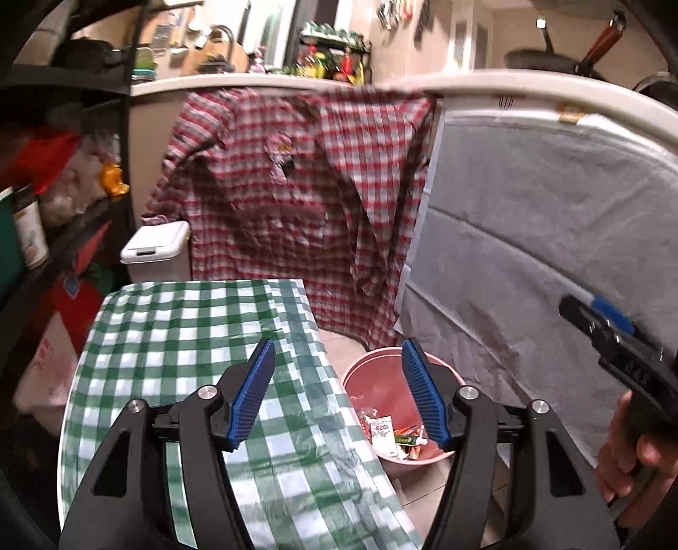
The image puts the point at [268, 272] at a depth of 89.7 centimetres.
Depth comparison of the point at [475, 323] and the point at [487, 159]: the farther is the point at [475, 323].
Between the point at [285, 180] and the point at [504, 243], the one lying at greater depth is the point at [285, 180].
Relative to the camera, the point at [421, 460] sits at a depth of 42.5 centimetres.
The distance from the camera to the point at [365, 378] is 49.6 centimetres.
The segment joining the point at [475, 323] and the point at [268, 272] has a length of 69.2 centimetres.
